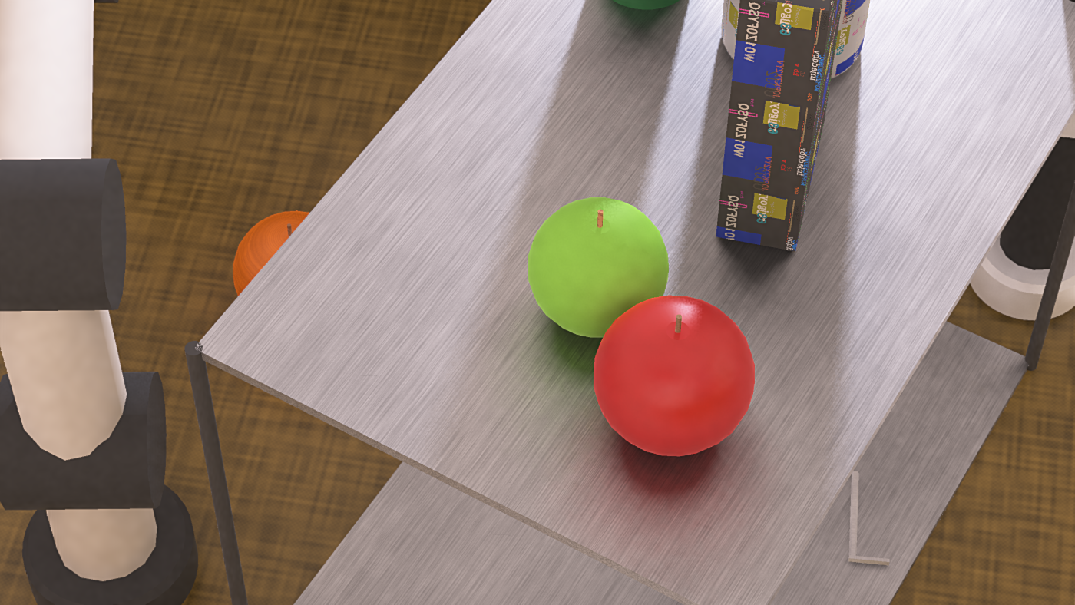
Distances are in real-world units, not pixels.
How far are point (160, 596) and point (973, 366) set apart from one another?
519mm

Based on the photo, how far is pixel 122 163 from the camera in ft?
5.200

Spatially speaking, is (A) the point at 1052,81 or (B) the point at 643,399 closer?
(B) the point at 643,399

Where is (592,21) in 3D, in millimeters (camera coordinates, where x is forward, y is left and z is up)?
(1246, -29, 148)

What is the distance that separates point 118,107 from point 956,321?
58.0 cm

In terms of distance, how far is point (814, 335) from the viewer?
1.120 meters

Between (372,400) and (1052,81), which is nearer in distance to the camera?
(372,400)

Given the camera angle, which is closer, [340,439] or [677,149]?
[677,149]

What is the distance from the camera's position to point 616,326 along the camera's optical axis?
1053mm

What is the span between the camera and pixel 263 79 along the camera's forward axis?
163.3 centimetres

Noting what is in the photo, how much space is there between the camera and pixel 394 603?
137.1 cm

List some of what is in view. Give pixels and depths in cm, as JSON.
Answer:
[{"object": "hex key", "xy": [854, 527], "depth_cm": 140.0}]

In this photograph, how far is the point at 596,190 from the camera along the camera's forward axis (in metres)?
1.175

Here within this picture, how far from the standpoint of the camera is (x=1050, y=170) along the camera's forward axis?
4.648 feet

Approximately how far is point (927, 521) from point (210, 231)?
0.499m

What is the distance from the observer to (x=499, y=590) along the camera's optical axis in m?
1.377

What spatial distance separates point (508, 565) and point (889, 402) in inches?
14.11

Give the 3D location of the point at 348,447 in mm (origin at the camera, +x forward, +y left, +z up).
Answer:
(1445, 115, -89)
